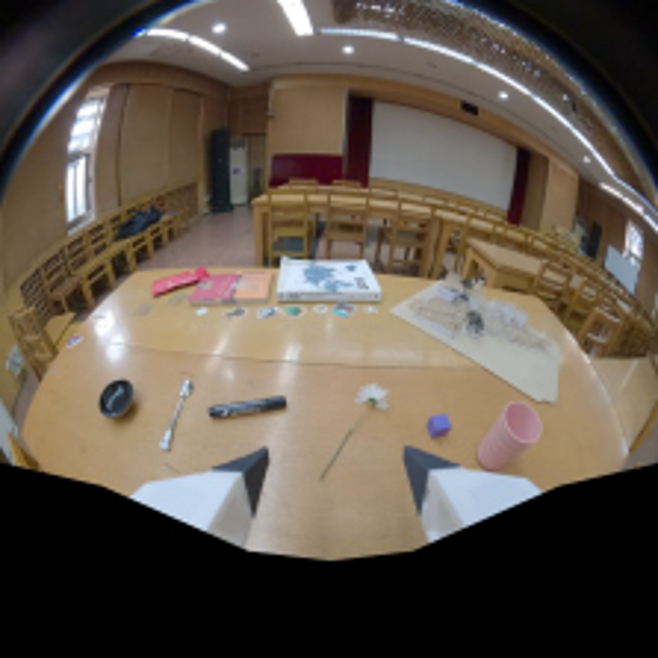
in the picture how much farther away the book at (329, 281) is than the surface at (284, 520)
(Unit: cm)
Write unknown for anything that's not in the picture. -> about 45.7 centimeters
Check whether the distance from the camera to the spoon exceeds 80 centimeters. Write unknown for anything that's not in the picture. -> no
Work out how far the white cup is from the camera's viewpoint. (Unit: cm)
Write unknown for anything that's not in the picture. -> unknown
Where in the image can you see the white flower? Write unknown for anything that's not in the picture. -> (370, 396)
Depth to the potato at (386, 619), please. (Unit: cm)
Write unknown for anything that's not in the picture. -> unknown
